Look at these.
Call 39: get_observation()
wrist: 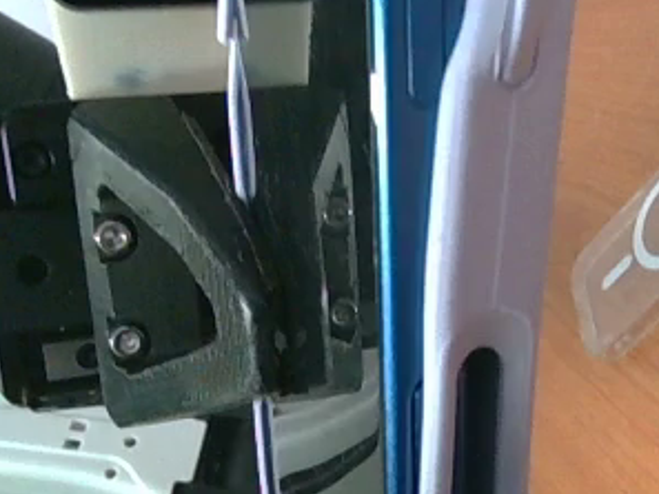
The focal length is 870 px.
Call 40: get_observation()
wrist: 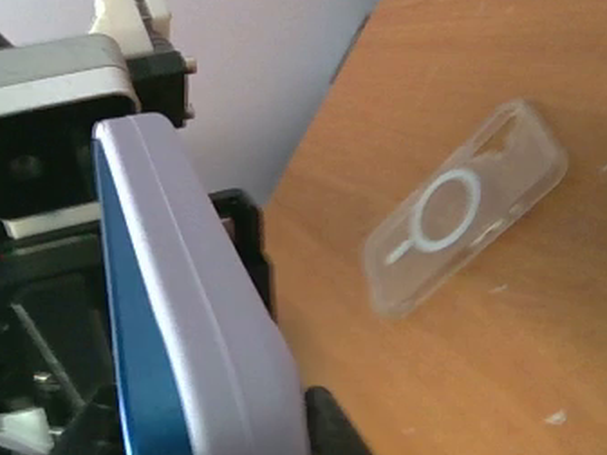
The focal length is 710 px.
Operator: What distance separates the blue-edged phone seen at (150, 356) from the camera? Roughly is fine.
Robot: 8 cm.
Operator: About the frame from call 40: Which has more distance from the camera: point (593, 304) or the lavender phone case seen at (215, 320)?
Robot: Point (593, 304).
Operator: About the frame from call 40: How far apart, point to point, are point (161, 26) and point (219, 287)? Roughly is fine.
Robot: 14 cm.
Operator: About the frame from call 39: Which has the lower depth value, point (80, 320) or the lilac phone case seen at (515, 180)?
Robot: The lilac phone case seen at (515, 180).
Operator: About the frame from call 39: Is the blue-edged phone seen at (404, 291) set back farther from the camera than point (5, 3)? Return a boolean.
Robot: False
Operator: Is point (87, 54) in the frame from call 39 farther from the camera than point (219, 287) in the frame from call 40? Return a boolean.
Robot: True
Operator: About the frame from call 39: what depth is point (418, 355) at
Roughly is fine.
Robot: 7 cm.
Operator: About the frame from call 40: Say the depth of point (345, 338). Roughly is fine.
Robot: 50 cm.
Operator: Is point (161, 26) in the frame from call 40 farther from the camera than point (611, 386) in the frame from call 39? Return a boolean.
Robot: False
